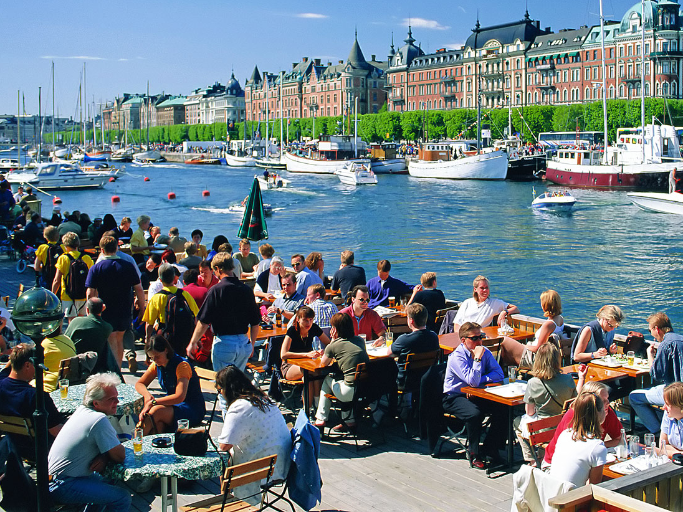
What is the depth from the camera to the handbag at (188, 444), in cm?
558.2
